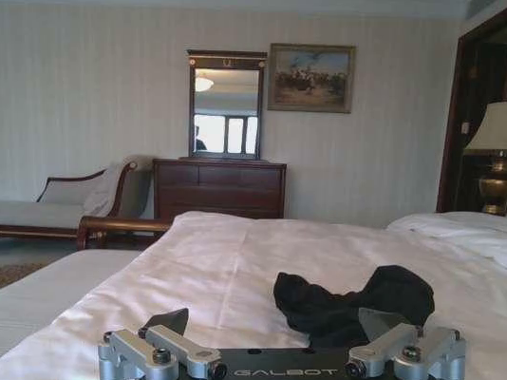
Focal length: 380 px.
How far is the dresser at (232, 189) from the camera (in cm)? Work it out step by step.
True size: about 113.8 cm
Opposite edges: (154, 189), (284, 189)
Size in the image = 284 - 154 = 130 px
Depth = focal length * true size / size in the image = 380 * 113.8 / 130 = 332.6 cm
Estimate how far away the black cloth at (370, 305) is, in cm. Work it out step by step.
True size: about 24.6 cm
Opposite edges: (282, 312), (433, 301)
Size in the image = sqrt((433 - 282)^2 + (312 - 301)^2) = 151 px
Depth = focal length * true size / size in the image = 380 * 24.6 / 151 = 61.9 cm
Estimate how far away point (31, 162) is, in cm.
373.2
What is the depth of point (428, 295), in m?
0.617
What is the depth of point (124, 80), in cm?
358.1
